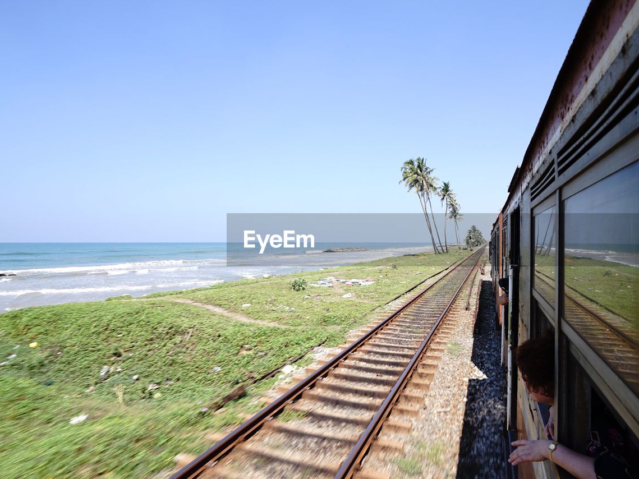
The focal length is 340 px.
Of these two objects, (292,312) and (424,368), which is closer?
(424,368)

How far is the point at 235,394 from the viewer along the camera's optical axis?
6418 mm

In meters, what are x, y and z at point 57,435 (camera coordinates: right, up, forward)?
(-3.97, -2.98, 5.42)

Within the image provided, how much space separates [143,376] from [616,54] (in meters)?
9.22

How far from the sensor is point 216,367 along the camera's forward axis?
8.15 m

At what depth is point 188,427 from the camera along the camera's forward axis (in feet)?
17.8

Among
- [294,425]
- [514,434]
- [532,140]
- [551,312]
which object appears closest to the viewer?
[551,312]

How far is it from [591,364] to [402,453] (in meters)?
3.67

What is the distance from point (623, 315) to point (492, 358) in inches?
285

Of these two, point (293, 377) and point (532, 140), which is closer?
point (532, 140)

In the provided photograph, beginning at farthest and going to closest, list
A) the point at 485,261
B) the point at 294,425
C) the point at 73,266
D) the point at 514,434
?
the point at 73,266
the point at 485,261
the point at 294,425
the point at 514,434

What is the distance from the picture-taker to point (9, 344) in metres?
9.94

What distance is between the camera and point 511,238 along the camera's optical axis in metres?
5.15

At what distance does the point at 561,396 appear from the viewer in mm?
2046

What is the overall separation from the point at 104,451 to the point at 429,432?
458cm

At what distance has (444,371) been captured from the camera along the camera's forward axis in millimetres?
6976

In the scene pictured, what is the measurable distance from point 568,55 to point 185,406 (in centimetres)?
698

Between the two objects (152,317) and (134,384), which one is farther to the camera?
(152,317)

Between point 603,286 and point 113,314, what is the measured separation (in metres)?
13.1

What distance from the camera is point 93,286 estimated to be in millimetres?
30559

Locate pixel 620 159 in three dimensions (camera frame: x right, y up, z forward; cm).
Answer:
(108, 29, 118)

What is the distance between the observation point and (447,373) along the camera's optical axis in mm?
6846

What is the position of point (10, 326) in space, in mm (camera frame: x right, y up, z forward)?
(-9416, -2670, 10958)
